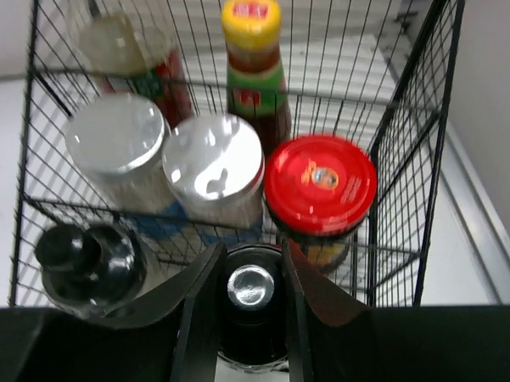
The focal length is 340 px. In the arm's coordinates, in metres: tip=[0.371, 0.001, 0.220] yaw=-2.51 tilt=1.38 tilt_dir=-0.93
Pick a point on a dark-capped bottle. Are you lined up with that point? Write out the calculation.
Dark-capped bottle: pixel (250, 290)
Going straight down, the gripper lands at: (254, 247)
Error right in the picture ≈ 0.000 m
Error up in the picture ≈ -0.025 m
Picture right, in the arm's axes = (cos(yaw), sin(yaw)) = (cos(-2.51), sin(-2.51)) = (-0.807, -0.590)
Picture up, in the arm's axes = (-sin(yaw), cos(yaw)) = (0.590, -0.807)
Move = error right × picture right + error up × picture up = 0.000 × (-0.807, -0.590) + (-0.025) × (0.590, -0.807) = (-0.015, 0.020) m
Goal = tip + move = (0.371, 0.001) + (-0.015, 0.020) = (0.356, 0.021) m
Length of the move = √((-0.015)² + 0.020²) = 0.025 m
Lined up (within 0.02 m)? 0.025 ≥ 0.02, so no
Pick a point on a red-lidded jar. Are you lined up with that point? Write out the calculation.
Red-lidded jar: pixel (320, 183)
Going straight down, the gripper lands at: (254, 247)
Error right in the picture ≈ 0.034 m
Error up in the picture ≈ 0.045 m
Picture right, in the arm's axes = (cos(yaw), sin(yaw)) = (cos(-2.51), sin(-2.51)) = (-0.807, -0.590)
Picture up, in the arm's axes = (-sin(yaw), cos(yaw)) = (0.590, -0.807)
Move = error right × picture right + error up × picture up = 0.034 × (-0.807, -0.590) + 0.045 × (0.590, -0.807) = (-0.001, -0.056) m
Goal = tip + move = (0.371, 0.001) + (-0.001, -0.056) = (0.370, -0.055) m
Length of the move = √((-0.001)² + (-0.056)²) = 0.056 m
Lined up (within 0.02 m)? 0.056 ≥ 0.02, so no
